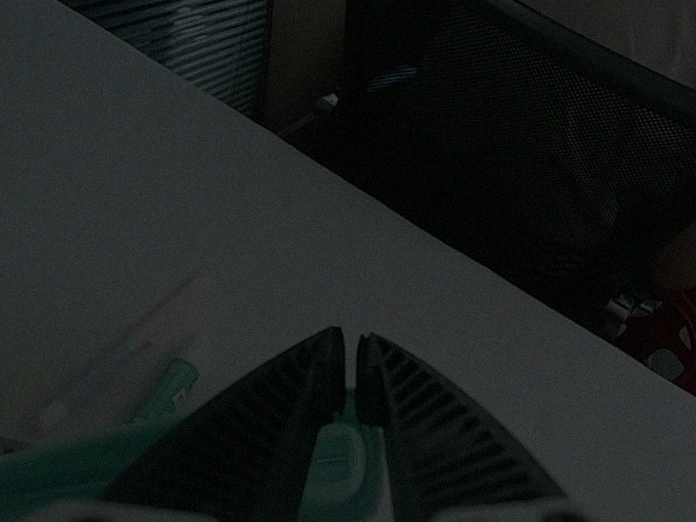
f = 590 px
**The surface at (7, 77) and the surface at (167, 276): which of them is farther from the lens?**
The surface at (7, 77).

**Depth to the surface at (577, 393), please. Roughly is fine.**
About 42 cm.

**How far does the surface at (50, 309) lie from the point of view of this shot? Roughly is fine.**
About 35 cm.

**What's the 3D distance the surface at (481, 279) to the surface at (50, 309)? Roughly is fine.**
About 30 cm.

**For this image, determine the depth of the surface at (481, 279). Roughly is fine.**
About 46 cm.

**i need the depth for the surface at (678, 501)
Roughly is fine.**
About 39 cm.

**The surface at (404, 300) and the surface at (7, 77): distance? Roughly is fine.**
About 34 cm.

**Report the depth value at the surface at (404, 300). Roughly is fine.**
About 42 cm.

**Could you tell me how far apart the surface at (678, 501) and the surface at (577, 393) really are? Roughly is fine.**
About 9 cm.

